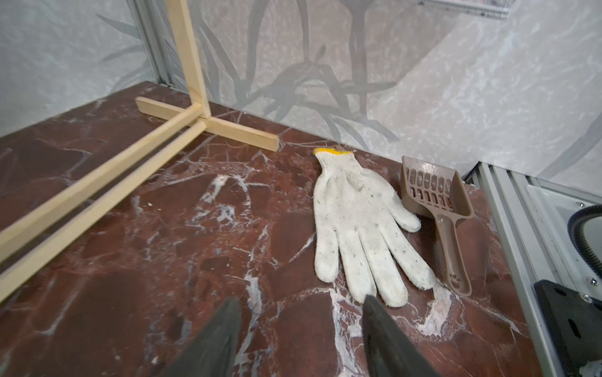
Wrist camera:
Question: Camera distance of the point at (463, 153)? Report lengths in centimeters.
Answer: 39.8 cm

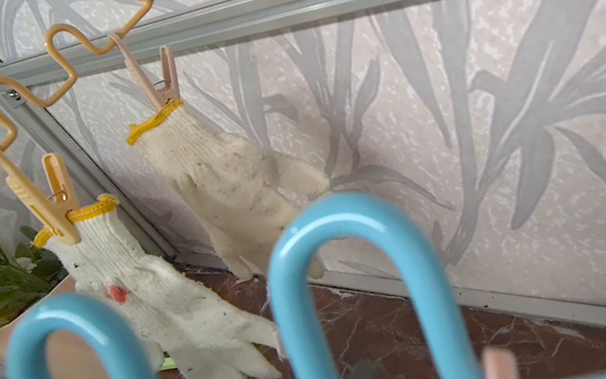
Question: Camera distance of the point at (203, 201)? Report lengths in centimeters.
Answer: 45.4 cm

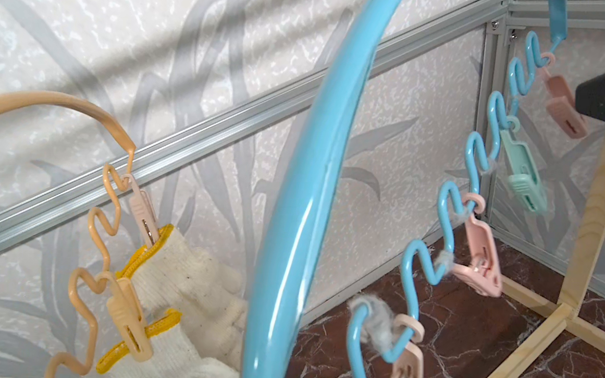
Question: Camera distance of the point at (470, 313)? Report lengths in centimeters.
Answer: 60.8 cm

